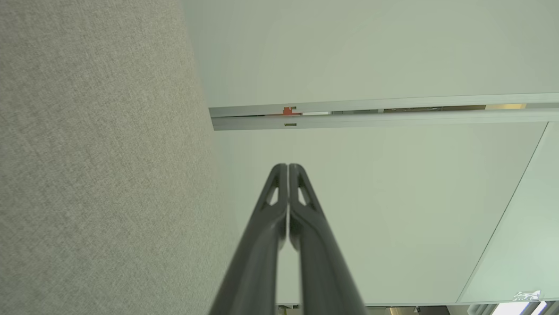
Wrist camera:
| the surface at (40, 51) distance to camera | 14.1 centimeters |
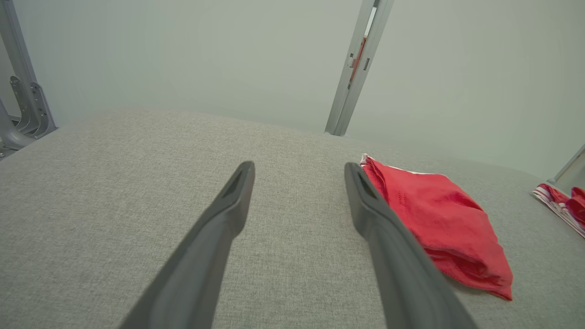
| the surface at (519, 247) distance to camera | 27.4 centimeters |
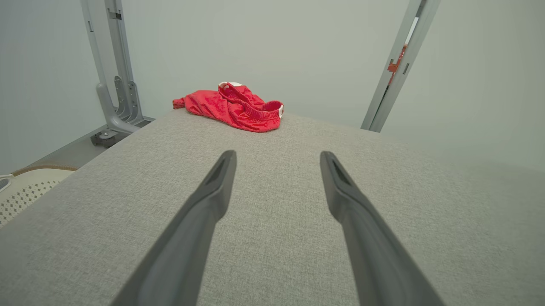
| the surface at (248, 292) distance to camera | 17.4 centimeters |
